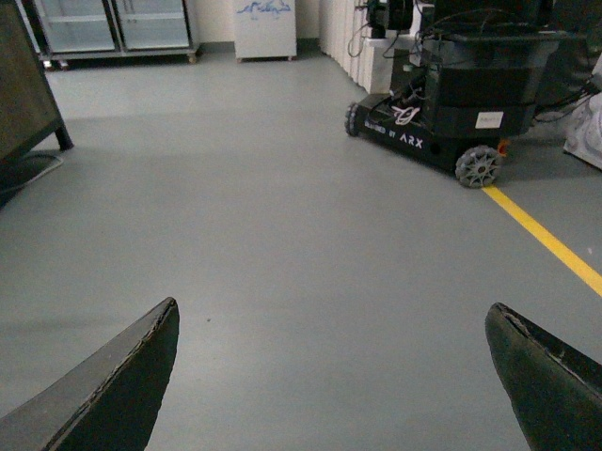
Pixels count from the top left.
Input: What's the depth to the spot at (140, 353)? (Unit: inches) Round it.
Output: 3 in
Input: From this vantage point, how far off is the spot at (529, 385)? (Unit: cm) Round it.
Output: 8 cm
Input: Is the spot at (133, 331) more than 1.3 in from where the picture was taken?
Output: Yes
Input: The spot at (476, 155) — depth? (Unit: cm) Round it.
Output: 124 cm
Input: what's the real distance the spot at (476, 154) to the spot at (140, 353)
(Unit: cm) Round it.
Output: 134 cm
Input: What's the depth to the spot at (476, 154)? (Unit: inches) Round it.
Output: 49 in
